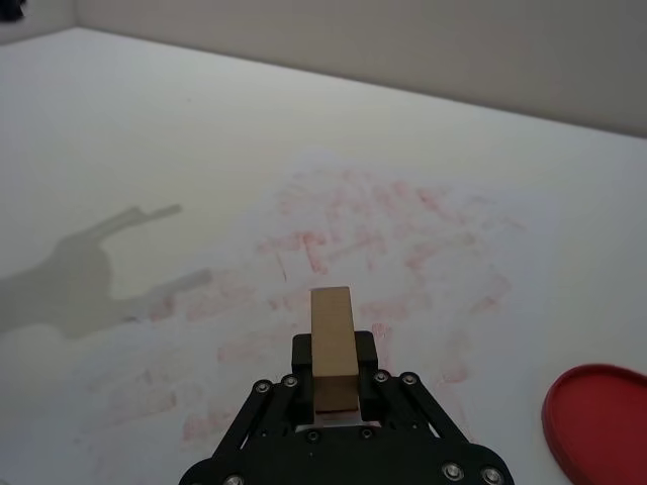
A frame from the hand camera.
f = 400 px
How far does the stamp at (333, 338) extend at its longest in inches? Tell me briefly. Maybe 2.1 inches.
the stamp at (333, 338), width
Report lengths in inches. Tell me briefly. Just about 0.7 inches.
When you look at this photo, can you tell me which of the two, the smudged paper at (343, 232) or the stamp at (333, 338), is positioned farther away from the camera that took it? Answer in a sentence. The smudged paper is further away.
